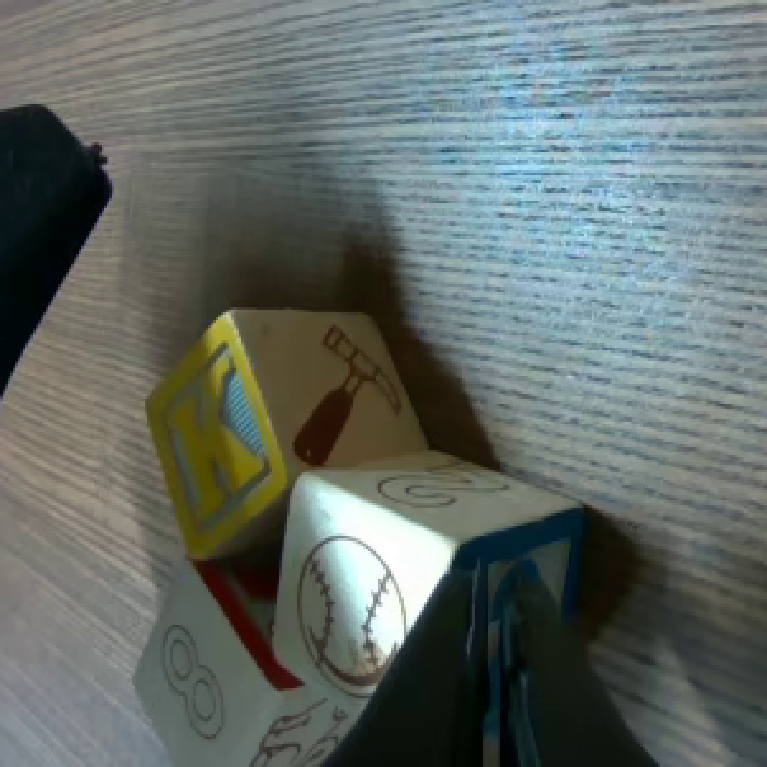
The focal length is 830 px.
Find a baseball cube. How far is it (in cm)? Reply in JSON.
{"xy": [232, 712], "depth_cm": 12.0}
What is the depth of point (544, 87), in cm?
12.6
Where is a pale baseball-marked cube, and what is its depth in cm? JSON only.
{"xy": [278, 402], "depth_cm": 12.1}
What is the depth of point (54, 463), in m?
0.224
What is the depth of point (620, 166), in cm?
11.7
